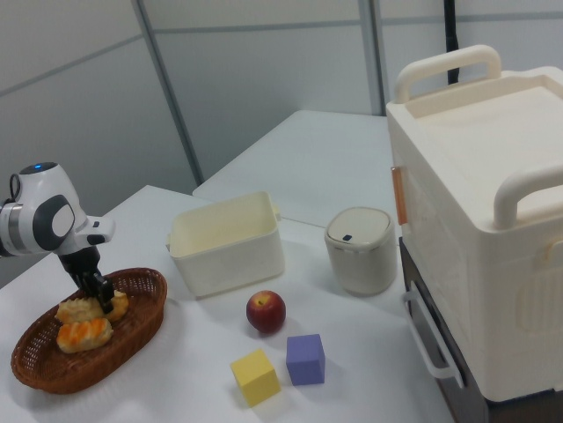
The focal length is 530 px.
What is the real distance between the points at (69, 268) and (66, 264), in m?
0.010
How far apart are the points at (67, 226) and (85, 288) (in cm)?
23.8
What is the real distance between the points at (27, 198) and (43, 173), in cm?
5.7
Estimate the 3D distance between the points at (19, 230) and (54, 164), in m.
0.151
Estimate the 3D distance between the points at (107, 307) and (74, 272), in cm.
11.6
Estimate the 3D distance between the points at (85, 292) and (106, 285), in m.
0.099
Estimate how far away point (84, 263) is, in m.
1.092
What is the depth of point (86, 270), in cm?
109.9
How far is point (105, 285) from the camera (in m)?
1.107
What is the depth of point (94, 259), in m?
1.108
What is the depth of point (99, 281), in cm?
110.8
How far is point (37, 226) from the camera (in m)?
0.927
